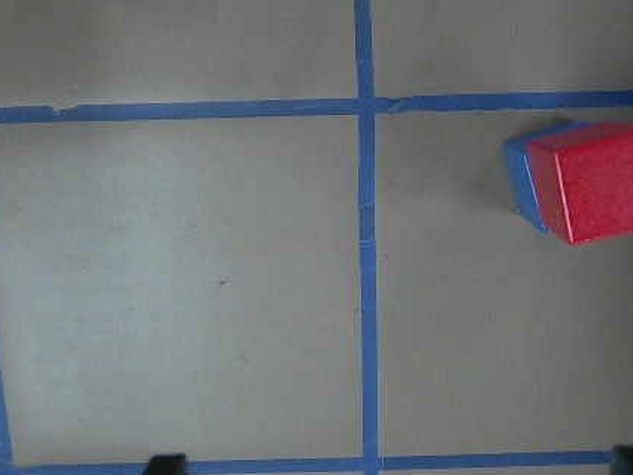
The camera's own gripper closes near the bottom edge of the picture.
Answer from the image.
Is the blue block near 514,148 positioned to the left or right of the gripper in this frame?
right

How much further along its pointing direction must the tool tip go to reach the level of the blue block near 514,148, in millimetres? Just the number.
250

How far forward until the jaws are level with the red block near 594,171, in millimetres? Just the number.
175

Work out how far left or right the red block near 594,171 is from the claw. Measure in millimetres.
right: 107

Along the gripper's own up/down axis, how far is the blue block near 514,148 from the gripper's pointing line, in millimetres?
up: 74

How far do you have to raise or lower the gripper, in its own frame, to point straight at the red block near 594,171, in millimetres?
up: 64

